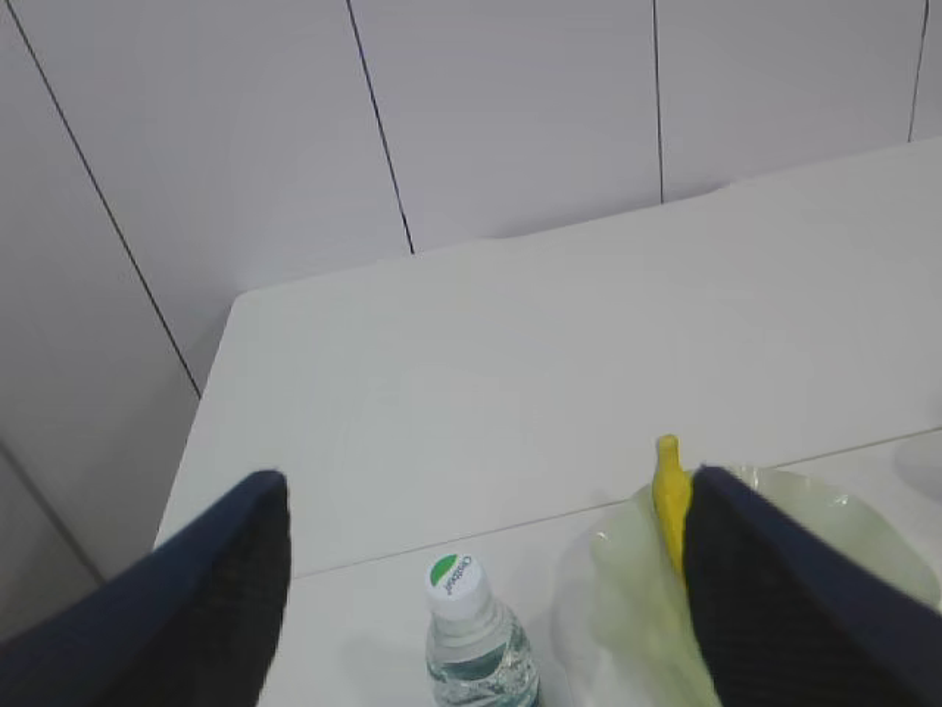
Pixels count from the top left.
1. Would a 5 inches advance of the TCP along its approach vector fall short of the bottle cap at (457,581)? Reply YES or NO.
YES
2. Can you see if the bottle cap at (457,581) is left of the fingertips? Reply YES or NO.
YES
